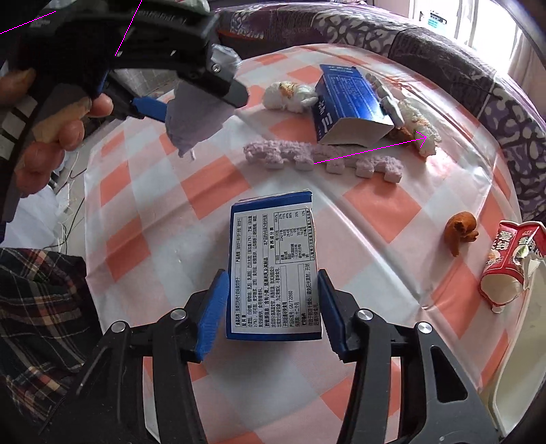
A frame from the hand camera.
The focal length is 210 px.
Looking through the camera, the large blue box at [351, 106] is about 174 millimetres away.
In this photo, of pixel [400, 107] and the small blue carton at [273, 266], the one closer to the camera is the small blue carton at [273, 266].
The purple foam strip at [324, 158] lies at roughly 185 millimetres from the camera.
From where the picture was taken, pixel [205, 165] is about 208 millimetres away.
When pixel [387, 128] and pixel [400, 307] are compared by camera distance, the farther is pixel [387, 128].
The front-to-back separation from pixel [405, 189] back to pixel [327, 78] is 37 millimetres.
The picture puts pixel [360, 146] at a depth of 193 millimetres.
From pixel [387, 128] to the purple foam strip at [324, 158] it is 72 millimetres.
